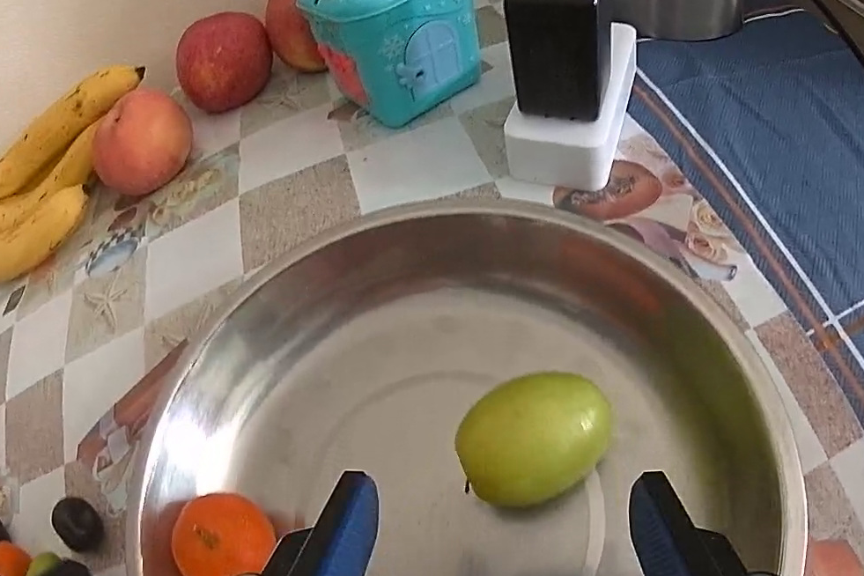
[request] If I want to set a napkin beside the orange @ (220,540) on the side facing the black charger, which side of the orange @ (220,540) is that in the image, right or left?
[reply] Right
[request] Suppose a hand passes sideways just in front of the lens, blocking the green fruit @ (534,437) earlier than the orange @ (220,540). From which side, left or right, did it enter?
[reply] Right
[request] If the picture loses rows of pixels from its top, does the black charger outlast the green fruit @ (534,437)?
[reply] No
